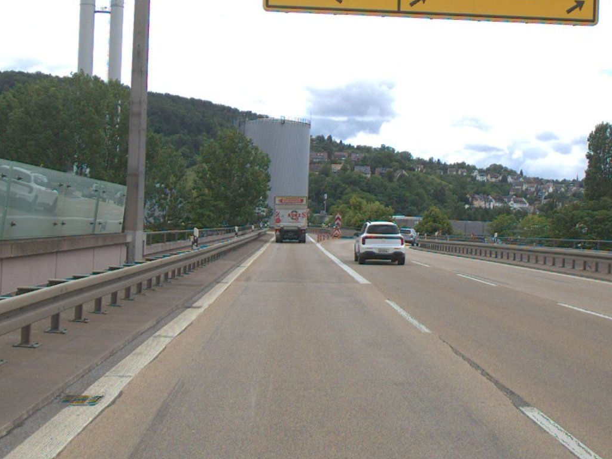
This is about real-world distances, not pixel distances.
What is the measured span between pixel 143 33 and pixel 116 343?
13.1m

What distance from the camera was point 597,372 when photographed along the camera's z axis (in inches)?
400

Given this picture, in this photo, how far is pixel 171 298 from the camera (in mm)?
18519

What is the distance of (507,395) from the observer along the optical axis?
863cm

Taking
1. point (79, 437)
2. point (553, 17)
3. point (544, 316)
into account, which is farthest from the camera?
point (553, 17)

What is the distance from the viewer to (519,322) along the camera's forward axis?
50.8ft

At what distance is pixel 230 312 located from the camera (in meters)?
16.8

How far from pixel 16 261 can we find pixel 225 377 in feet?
16.4

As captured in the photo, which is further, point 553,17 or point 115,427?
point 553,17

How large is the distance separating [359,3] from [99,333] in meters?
12.9

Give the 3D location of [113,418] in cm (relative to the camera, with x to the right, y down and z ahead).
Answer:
(-147, 138, 742)

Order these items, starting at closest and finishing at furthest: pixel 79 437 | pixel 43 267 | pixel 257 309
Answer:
pixel 79 437, pixel 43 267, pixel 257 309

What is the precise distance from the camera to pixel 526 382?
9451mm

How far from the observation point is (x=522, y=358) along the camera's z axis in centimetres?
1111

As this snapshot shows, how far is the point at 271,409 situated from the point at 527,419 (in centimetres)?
205

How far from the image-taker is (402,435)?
7.04m

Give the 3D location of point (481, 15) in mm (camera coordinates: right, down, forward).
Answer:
(4176, -4840, 22874)

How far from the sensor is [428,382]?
30.7 ft

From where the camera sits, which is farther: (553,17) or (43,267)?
(553,17)

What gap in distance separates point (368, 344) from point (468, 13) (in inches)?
498

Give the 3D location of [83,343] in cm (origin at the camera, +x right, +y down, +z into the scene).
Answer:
(-258, 126, 1125)

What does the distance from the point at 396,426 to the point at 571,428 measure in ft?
4.33

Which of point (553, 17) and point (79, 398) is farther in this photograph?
point (553, 17)
